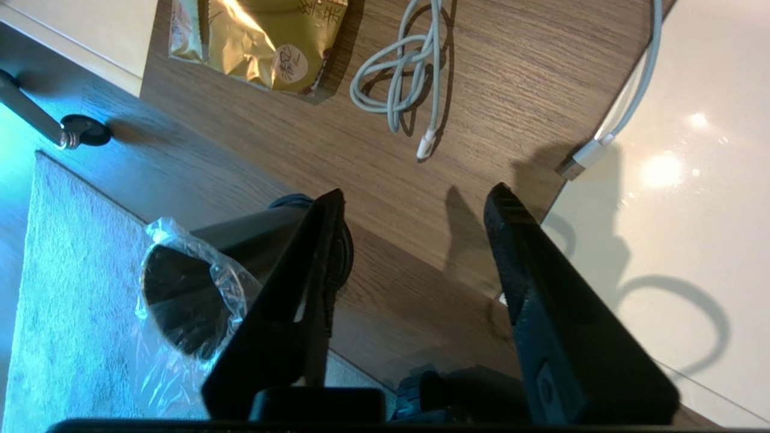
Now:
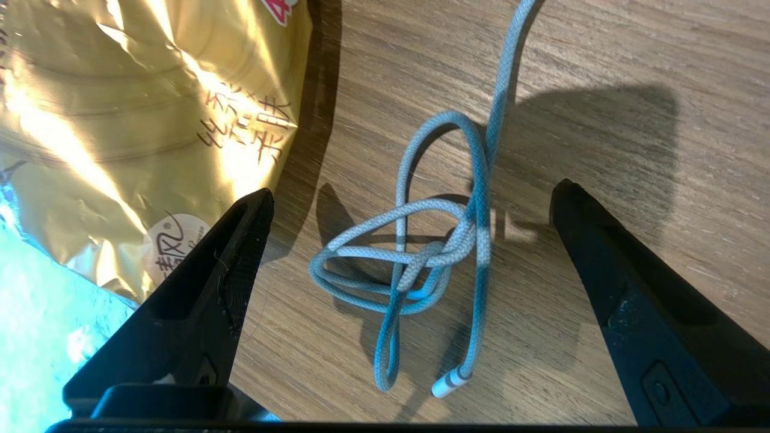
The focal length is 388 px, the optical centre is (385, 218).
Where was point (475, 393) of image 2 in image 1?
[441, 161]
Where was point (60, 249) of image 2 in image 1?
[228, 61]
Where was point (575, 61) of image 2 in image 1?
out of view
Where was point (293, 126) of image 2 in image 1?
[345, 4]
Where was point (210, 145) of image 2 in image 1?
[304, 13]
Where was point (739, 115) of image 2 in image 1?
out of view
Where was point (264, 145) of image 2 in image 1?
[331, 14]
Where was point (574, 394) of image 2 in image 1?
[492, 151]
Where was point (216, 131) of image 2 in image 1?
[307, 5]
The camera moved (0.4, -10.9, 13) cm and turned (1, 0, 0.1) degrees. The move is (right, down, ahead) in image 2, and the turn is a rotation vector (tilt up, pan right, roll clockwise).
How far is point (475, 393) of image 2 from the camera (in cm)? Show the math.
In image 1: (441, 161)
Lens distortion: small
Corrected for the turn = (441, 161) rotated by (-1, 0, -0.1) degrees = (441, 168)
Shift in y = 168 - 393 = -225 px
Pixels from centre = 168 - 218 = -50 px
Depth = (focal length * move down - pixels from centre * move ahead) / shift = (388 * (-10.9) - (-50) * 13) / (-225) = (-4229.2 - (-650)) / (-225) = -3579.2 / (-225) = 15.9 cm
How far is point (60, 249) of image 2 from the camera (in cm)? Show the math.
In image 1: (228, 61)
Lens distortion: small
Corrected for the turn = (228, 61) rotated by (-1, 0, -0.1) degrees = (229, 69)
Shift in y = 69 - 249 = -180 px
Pixels from centre = 69 - 218 = -149 px
Depth = (focal length * move down - pixels from centre * move ahead) / shift = (388 * (-10.9) - (-149) * 13) / (-180) = (-4229.2 - (-1937)) / (-180) = -2292.2 / (-180) = 12.7 cm
